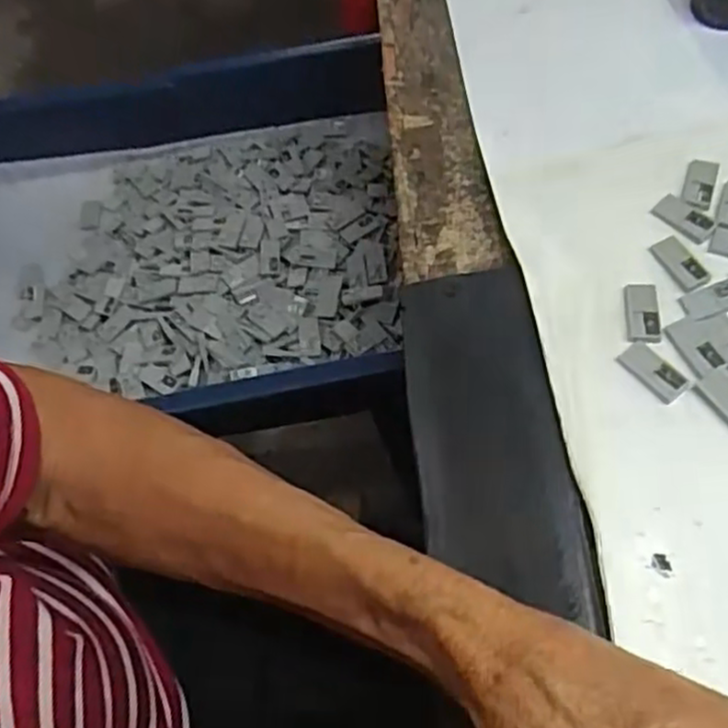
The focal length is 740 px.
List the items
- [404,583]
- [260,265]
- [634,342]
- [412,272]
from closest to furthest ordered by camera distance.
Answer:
[404,583], [634,342], [412,272], [260,265]

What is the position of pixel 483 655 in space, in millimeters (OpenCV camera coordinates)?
(33, 78, 197)

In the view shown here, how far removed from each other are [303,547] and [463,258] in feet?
0.525

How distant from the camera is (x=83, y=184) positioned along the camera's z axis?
2.206 feet

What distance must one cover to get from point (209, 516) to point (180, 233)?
36.8 centimetres

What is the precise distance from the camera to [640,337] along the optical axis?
300 mm

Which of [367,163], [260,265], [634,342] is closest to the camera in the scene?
[634,342]

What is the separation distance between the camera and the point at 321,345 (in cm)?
51.2

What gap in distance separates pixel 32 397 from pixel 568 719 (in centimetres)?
21.6

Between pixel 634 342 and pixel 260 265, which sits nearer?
pixel 634 342

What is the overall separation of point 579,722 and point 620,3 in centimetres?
40.2

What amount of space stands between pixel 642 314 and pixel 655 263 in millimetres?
32

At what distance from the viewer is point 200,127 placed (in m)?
0.645

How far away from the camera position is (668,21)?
40.3 centimetres

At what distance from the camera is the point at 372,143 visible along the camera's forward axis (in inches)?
24.42

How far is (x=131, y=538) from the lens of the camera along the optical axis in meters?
0.280

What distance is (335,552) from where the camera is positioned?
0.232m

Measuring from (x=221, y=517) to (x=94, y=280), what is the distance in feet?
1.284

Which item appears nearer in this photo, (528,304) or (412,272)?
(528,304)

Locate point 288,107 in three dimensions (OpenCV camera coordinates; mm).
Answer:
(-61, -216, 632)

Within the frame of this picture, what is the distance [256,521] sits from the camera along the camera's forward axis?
0.249 metres

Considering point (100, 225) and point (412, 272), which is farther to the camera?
point (100, 225)

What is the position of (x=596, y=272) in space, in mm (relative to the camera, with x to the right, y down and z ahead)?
(104, -41, 320)
